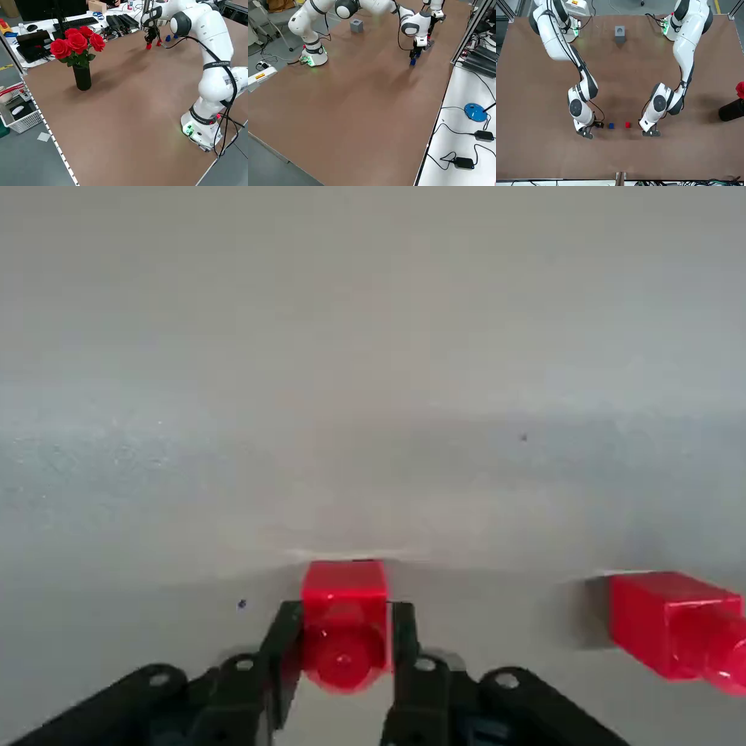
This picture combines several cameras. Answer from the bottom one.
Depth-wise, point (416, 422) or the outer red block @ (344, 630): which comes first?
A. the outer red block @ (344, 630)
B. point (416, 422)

A

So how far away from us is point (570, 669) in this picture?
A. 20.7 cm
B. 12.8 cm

A

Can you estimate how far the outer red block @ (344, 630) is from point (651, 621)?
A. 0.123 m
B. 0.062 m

A

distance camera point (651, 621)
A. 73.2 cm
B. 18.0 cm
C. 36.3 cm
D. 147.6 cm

B

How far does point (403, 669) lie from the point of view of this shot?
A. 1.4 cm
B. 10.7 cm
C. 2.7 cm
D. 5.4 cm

B

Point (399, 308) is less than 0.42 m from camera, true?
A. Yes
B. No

A

